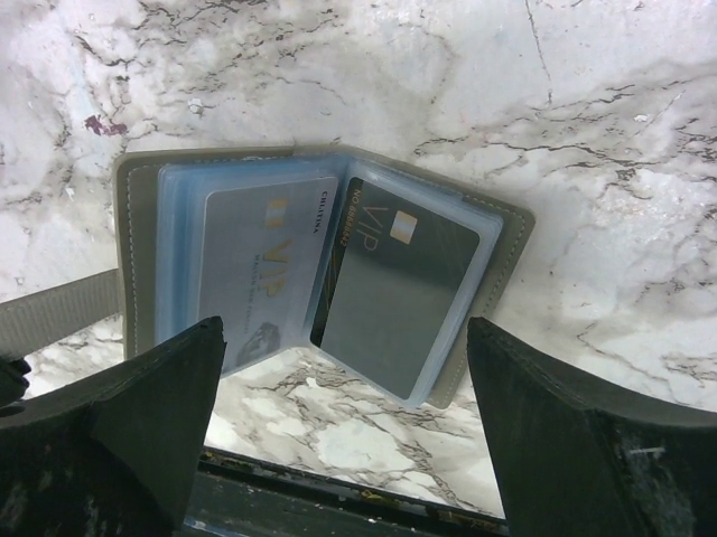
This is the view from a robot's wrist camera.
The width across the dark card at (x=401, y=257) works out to 5.3 cm.
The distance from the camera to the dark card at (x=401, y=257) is 16.9 cm.
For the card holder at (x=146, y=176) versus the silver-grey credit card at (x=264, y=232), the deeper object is the silver-grey credit card.
